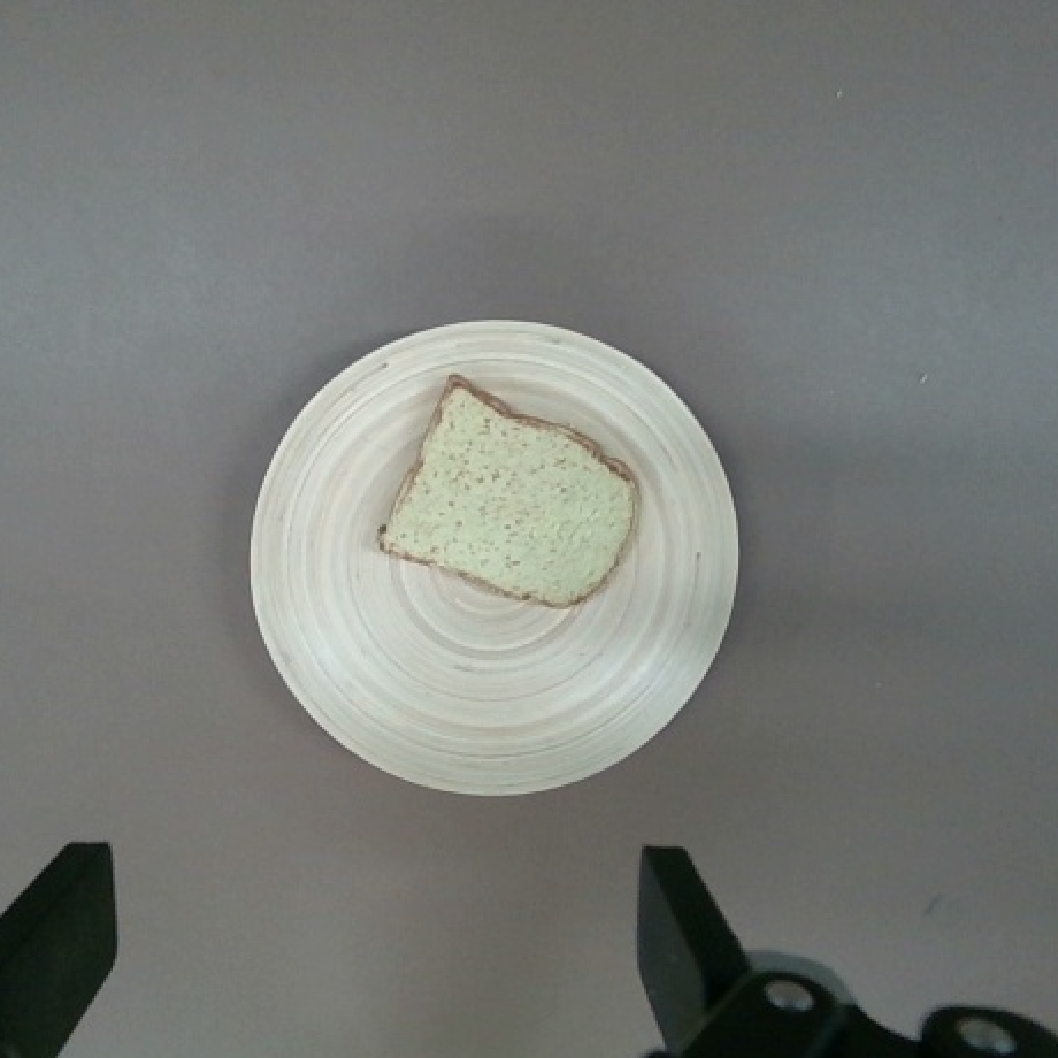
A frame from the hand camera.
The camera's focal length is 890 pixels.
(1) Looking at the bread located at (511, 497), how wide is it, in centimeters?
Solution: Roughly 14.1 centimeters
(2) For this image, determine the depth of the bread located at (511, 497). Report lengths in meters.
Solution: Roughly 0.552 meters
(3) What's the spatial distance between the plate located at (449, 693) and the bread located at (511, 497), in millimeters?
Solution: Roughly 139 millimeters
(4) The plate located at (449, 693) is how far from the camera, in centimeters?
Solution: Roughly 59.4 centimeters
